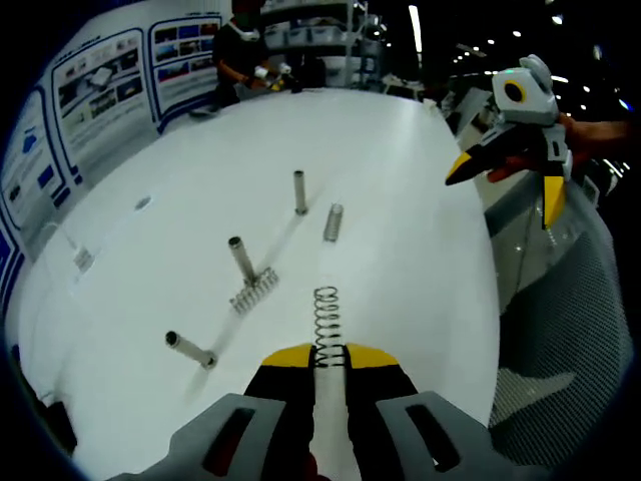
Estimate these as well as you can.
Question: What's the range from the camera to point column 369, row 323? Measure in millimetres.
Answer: The camera is 174 mm from point column 369, row 323.

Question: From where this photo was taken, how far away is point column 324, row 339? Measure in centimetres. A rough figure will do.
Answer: Maybe 16 cm.

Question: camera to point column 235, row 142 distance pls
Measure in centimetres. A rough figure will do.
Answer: I'd say 47 cm.

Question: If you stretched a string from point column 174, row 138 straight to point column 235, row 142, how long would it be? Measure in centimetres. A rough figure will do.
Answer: approx 41 cm

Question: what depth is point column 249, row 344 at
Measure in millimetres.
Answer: Roughly 159 mm from the viewpoint.

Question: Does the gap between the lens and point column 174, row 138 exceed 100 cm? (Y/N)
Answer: N.

